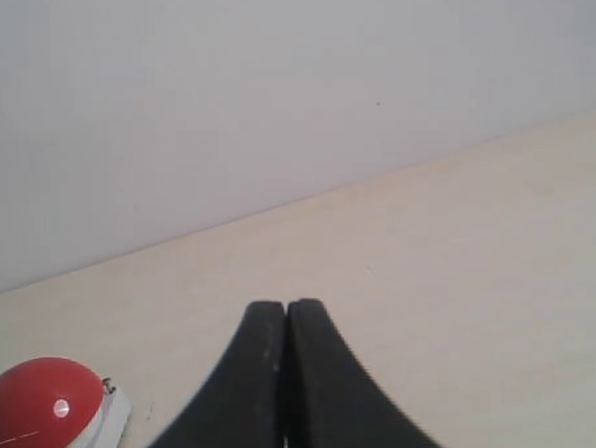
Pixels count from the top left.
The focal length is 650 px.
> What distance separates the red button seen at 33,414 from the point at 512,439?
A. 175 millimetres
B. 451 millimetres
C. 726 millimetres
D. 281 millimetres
D. 281 millimetres
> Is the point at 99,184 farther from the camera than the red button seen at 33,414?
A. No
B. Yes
B. Yes
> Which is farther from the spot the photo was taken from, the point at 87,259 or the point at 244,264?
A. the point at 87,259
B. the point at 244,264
A. the point at 87,259
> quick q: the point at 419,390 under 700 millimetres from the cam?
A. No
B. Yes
B. Yes
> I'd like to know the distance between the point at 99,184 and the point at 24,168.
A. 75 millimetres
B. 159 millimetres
A. 75 millimetres
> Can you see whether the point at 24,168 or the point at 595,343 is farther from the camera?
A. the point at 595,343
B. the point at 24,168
B. the point at 24,168
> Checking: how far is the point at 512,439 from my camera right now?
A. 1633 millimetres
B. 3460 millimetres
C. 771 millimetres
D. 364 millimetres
D. 364 millimetres
